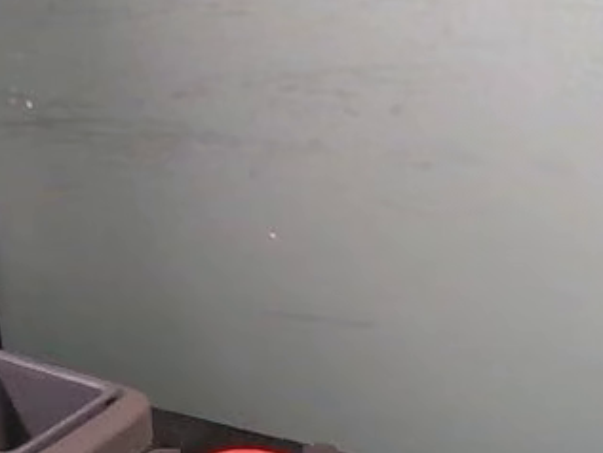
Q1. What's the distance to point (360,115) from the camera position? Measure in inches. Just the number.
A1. 28.9

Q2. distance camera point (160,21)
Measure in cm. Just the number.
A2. 78.0

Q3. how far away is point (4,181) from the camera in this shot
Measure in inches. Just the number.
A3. 36.5

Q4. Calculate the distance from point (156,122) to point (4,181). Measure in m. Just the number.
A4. 0.254

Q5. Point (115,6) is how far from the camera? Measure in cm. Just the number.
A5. 79.4

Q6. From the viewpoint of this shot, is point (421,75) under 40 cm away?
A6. nope

